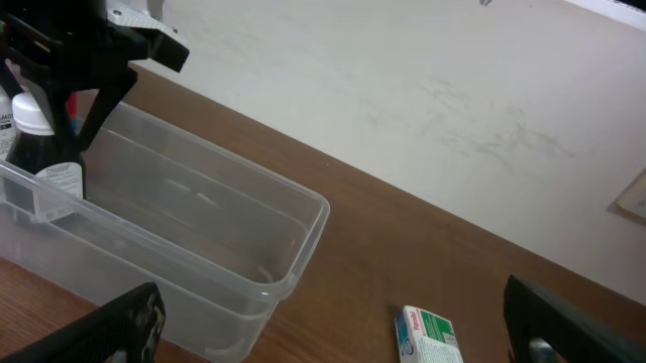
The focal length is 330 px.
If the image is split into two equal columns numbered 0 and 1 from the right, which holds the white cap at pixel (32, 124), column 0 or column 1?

column 1

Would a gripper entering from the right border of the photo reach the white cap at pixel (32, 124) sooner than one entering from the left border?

no

